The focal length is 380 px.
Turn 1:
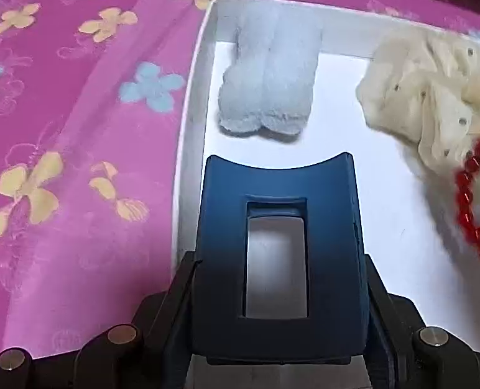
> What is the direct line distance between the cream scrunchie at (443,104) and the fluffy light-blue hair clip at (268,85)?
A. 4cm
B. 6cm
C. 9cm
C
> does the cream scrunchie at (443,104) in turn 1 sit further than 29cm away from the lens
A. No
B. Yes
A
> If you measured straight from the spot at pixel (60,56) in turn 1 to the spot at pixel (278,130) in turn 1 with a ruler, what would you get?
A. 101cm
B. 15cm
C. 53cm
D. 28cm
B
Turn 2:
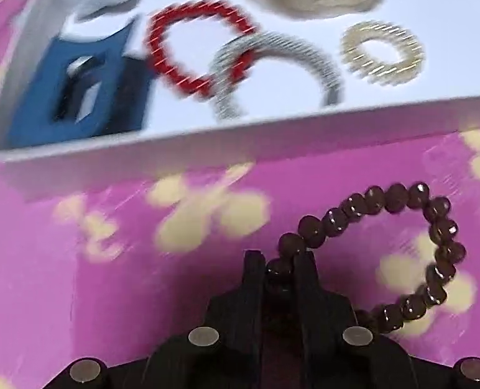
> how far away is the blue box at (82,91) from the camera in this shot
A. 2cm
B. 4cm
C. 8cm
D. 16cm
D
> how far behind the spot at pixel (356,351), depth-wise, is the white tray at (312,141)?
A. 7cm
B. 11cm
A
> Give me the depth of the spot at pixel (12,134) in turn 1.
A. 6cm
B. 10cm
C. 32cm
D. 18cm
D
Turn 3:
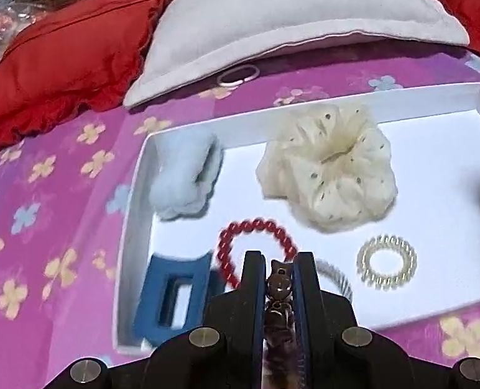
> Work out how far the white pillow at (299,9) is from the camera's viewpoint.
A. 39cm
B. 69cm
A
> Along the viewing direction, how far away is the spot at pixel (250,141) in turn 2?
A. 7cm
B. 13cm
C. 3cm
B
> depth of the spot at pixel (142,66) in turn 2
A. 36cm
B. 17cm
B
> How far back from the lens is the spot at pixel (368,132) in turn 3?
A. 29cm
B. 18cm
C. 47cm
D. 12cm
A
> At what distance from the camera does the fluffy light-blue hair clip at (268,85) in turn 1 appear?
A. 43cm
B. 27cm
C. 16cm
C
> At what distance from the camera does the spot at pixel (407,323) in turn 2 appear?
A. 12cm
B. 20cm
A
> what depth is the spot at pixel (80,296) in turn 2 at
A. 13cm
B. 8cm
A
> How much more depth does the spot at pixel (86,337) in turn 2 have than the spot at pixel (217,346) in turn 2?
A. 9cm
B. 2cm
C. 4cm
C
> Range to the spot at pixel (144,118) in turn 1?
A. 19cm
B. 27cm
A
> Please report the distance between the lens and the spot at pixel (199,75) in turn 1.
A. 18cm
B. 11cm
A
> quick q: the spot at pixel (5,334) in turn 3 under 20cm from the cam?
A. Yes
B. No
B
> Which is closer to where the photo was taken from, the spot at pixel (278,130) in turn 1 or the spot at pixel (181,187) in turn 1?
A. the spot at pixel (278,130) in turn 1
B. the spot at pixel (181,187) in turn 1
B
